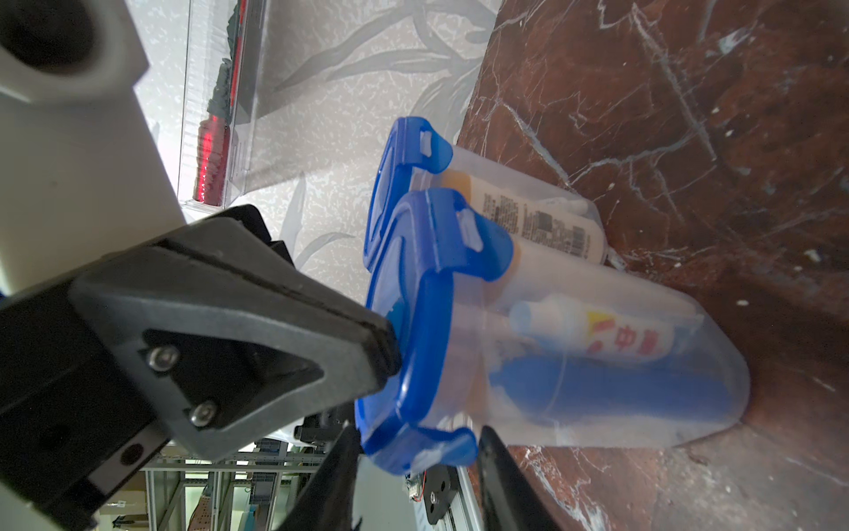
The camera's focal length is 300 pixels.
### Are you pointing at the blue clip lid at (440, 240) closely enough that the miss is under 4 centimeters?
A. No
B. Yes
A

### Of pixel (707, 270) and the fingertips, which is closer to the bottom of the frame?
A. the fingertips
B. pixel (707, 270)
A

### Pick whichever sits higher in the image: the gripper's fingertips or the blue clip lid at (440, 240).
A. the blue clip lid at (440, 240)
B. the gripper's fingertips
A

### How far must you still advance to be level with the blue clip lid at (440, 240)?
1.6 centimeters.

